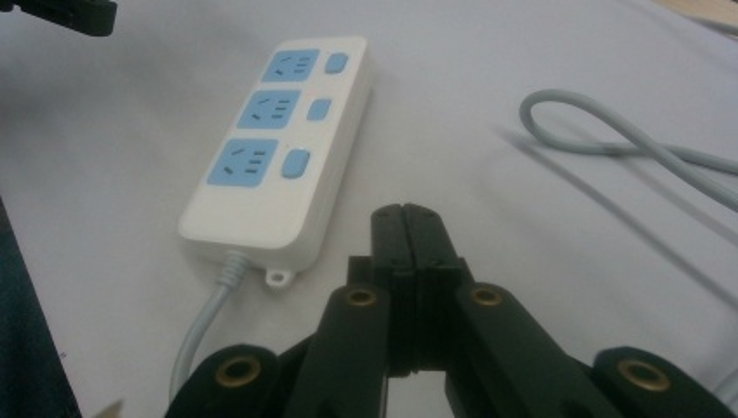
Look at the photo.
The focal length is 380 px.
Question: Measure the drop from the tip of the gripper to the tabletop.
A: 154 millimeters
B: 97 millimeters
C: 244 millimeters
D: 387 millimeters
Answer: B

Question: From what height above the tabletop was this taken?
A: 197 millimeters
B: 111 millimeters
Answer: A

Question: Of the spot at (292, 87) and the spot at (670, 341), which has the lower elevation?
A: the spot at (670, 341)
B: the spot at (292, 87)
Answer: A

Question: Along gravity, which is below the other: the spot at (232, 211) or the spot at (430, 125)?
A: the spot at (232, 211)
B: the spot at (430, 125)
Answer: B

